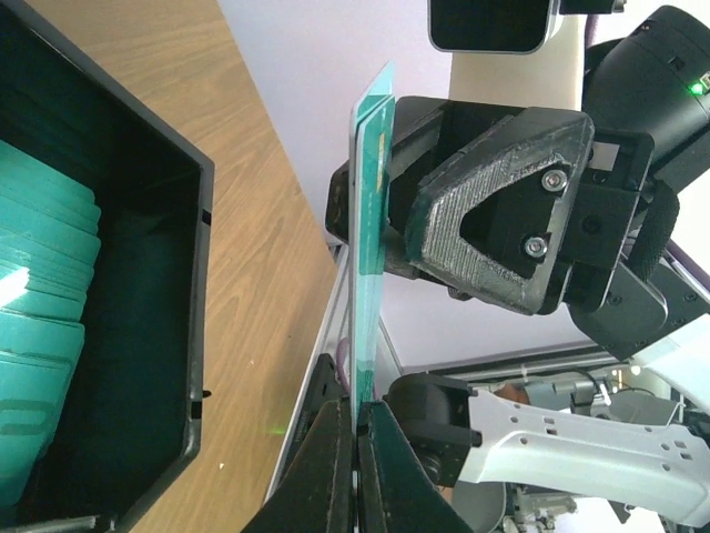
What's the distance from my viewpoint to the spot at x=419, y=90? Approximately 49 cm
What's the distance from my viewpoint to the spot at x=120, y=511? Approximately 17 cm
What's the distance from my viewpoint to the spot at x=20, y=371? Approximately 17 cm
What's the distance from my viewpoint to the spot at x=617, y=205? Approximately 14 cm
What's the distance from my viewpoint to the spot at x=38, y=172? Approximately 19 cm
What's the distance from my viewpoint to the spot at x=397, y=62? Approximately 48 cm
